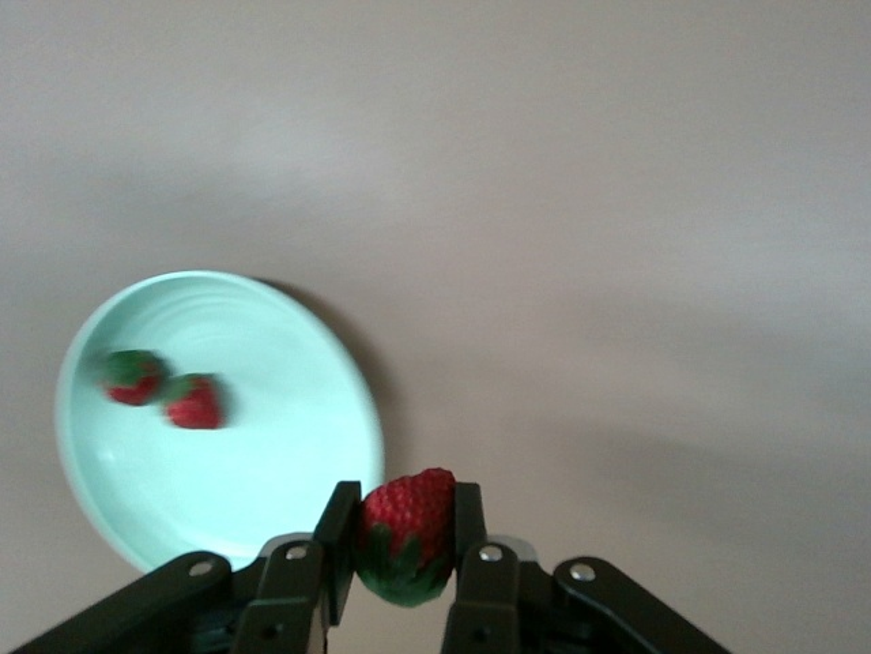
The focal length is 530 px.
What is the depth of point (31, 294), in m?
0.338
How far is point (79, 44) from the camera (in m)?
0.306
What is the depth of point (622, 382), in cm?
28.5
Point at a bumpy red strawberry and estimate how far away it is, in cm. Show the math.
Pixel: (404, 529)
Opposite edges: (404, 477), (404, 605)
Apparent span = 605 - 477 = 128 px
Actual span: about 3.3 cm
Depth = focal length * actual span / apparent span = 530 * 3.3 / 128 = 13.7 cm
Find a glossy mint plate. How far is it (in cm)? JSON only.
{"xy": [293, 448], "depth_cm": 31.6}
